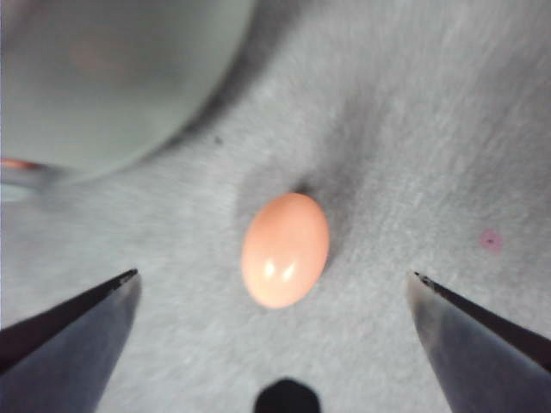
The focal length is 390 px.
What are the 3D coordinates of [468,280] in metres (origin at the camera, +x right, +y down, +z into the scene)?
(0.097, 0.039, 0.203)

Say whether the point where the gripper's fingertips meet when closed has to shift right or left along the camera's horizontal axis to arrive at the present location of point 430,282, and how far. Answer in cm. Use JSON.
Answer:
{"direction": "right", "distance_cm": 4.7}

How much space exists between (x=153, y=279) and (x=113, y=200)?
0.182 ft

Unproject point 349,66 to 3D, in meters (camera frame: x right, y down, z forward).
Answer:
(0.038, -0.078, 0.217)

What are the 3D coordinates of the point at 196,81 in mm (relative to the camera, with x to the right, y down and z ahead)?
(-42, -61, 191)

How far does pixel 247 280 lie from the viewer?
196 millimetres

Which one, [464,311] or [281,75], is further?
[281,75]

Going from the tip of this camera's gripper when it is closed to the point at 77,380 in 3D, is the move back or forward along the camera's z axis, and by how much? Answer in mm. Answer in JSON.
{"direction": "back", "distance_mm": 39}

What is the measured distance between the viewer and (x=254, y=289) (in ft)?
0.635

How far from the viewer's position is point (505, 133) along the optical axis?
0.201 meters

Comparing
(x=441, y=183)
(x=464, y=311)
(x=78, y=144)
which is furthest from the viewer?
(x=441, y=183)

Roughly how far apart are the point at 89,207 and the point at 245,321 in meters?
0.122

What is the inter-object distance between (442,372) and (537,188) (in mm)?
131

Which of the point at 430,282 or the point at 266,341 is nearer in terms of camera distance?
the point at 430,282

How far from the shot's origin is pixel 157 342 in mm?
235

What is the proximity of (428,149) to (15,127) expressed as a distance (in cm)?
18.6

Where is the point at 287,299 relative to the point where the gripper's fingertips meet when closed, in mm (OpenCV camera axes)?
(3, 21, 59)

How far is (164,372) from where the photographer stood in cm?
23.4

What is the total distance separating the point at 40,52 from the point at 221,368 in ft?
0.601

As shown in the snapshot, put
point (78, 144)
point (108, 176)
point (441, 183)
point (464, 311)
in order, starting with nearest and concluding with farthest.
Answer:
point (464, 311) < point (78, 144) < point (441, 183) < point (108, 176)

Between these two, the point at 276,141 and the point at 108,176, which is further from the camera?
the point at 108,176

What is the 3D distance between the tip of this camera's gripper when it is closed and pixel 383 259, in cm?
9.5

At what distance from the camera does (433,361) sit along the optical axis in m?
0.118

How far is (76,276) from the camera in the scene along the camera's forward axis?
247 mm

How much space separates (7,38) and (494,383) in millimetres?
156

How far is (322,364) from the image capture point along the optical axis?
21.7 cm

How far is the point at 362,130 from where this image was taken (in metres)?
0.215
